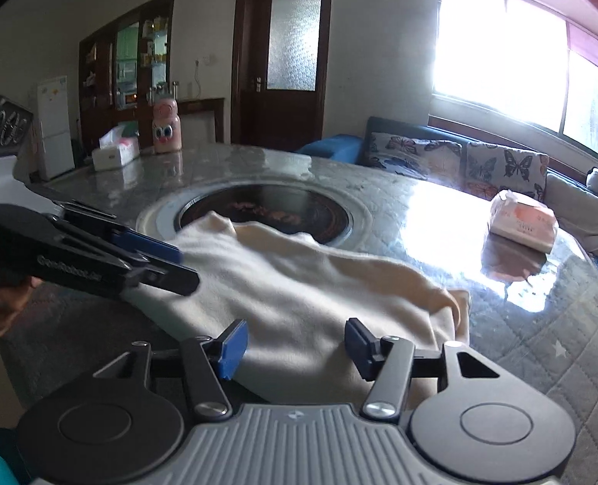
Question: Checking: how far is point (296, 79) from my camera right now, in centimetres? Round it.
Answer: 230

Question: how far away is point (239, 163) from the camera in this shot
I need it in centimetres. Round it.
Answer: 61

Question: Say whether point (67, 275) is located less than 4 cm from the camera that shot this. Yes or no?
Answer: No

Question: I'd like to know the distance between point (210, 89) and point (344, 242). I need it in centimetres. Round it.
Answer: 261

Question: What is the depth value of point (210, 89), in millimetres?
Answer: 2319

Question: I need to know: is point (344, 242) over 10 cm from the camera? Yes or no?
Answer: Yes

